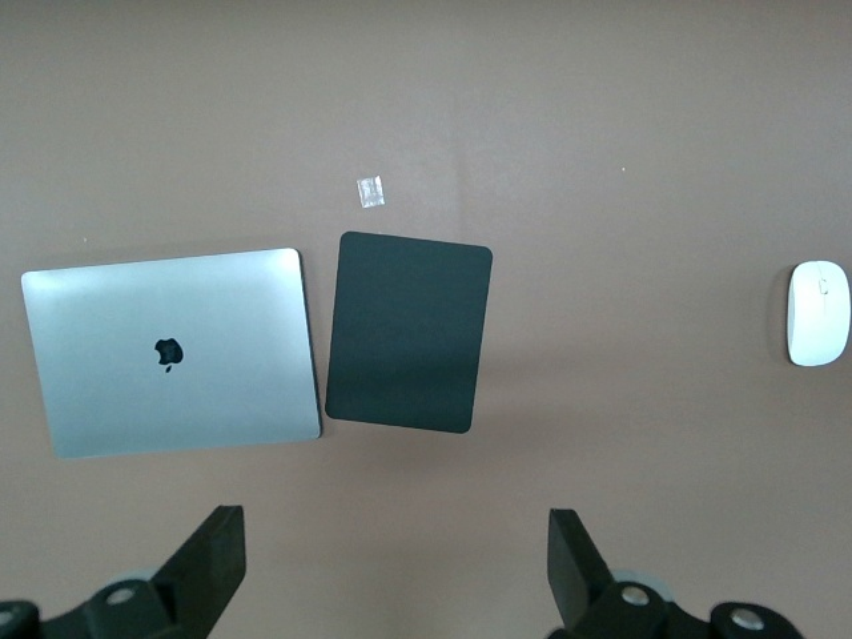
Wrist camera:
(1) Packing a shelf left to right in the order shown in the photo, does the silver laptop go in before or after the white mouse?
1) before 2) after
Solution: 1
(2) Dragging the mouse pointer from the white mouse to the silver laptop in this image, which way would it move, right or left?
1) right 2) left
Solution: 2
